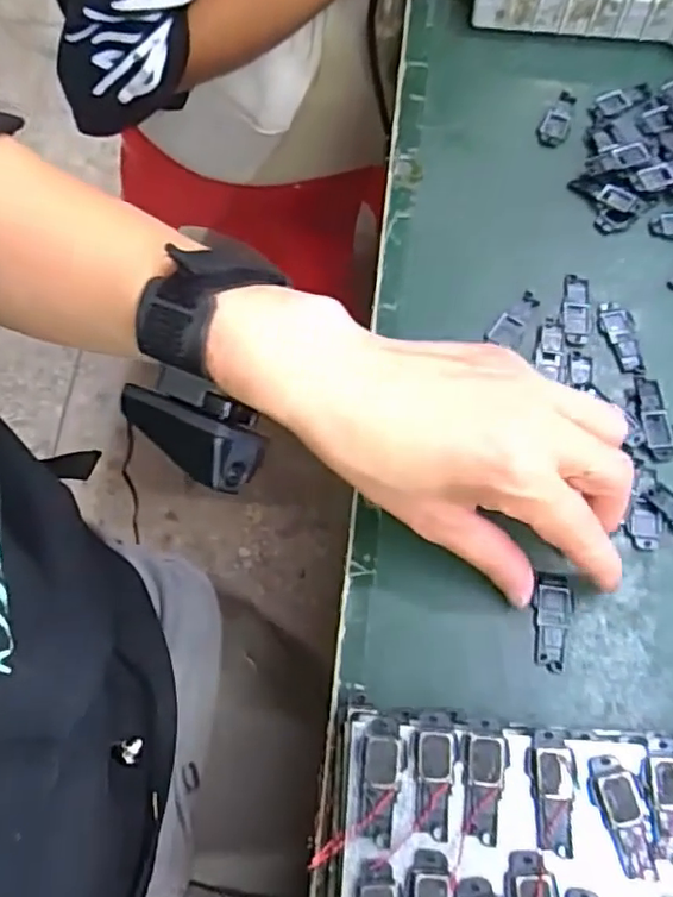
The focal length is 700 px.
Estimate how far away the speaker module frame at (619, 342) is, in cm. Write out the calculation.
Edge pixels: (611, 303), (627, 373)
Physical size ~ 3.6 cm
Size in pixels = sqrt((627 - 611)**2 + (373 - 303)**2) = 72 px
Distance from the camera = focal length * physical size / size in pixels = 700 * 3.6 / 72 = 35.0 cm
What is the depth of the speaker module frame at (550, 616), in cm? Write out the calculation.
Edge pixels: (560, 575), (546, 669)
Physical size ~ 4.1 cm
Size in pixels = sqrt((560 - 546)**2 + (669 - 575)**2) = 95 px
Distance from the camera = focal length * physical size / size in pixels = 700 * 4.1 / 95 = 30.2 cm
